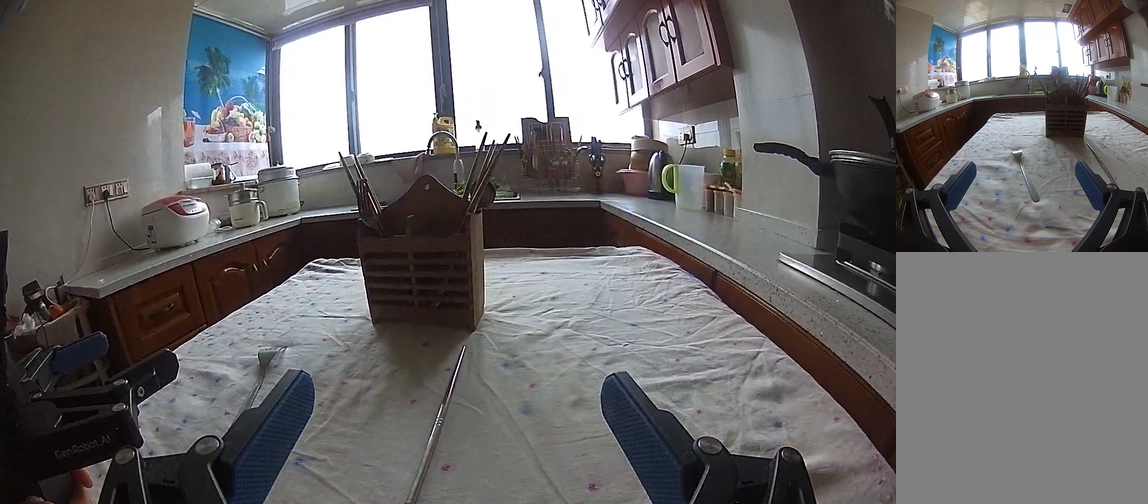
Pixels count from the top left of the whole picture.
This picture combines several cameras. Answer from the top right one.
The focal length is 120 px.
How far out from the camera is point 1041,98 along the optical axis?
1.417m

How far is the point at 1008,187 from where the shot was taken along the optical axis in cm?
20.8

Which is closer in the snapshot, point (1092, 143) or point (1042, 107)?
point (1092, 143)

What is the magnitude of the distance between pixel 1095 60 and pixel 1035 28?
1.315 meters

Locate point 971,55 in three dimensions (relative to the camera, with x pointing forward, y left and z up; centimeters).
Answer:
(199.7, 106.0, 145.8)

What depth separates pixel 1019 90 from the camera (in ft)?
6.317

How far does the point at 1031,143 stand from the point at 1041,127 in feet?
0.457

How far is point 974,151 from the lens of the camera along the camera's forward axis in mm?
341

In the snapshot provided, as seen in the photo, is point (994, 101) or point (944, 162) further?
point (994, 101)

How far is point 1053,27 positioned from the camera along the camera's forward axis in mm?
1662

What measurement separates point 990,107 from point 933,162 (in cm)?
98.7

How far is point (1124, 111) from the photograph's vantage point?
0.548m

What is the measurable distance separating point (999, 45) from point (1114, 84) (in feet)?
6.870

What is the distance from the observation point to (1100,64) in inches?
53.76

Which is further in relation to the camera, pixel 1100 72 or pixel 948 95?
pixel 1100 72

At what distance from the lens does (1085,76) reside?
6.151 feet

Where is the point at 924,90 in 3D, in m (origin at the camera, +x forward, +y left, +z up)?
(1.154, 1.302, 0.475)

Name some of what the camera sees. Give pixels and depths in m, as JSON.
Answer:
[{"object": "cloth-covered worktop", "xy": [995, 223], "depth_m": 0.132}, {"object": "utensil holder", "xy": [1066, 124], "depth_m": 0.388}, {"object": "metal fork", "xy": [1025, 175], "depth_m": 0.239}]
